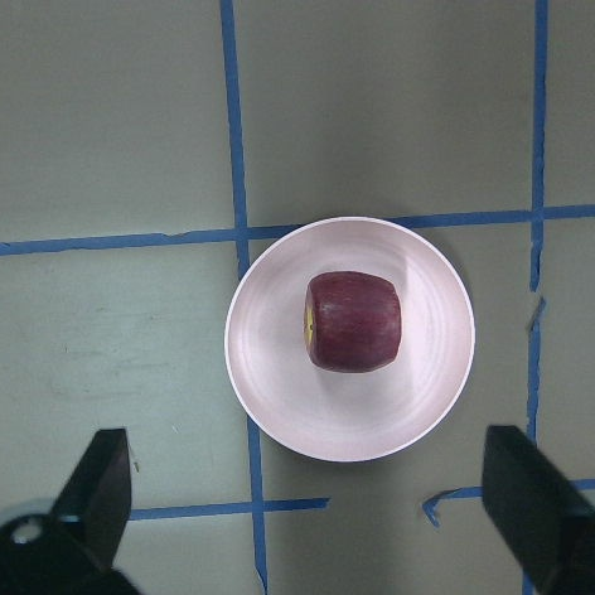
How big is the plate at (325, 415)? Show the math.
True size ~ 19.5 cm
Edges: (225, 339), (474, 339)
Apparent size = 474 - 225 = 249 px
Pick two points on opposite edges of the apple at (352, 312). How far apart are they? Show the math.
True size ~ 7.2 cm
Edges: (352, 271), (352, 372)
Apparent size = 372 - 271 = 101 px
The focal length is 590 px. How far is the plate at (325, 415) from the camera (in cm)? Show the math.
Distance from the camera = focal length * true size / apparent size = 590 * 19.5 / 249 = 46.2 cm
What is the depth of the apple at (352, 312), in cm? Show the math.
Distance from the camera = focal length * true size / apparent size = 590 * 7.2 / 101 = 42.1 cm
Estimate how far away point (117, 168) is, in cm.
46.2
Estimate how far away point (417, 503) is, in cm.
51.4
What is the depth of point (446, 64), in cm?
45.4
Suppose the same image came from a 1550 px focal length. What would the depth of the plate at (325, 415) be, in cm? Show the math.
Distance from the camera = focal length * true size / apparent size = 1550 * 19.5 / 249 = 121.4 cm
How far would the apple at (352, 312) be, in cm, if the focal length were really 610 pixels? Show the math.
Distance from the camera = focal length * true size / apparent size = 610 * 7.2 / 101 = 43.5 cm
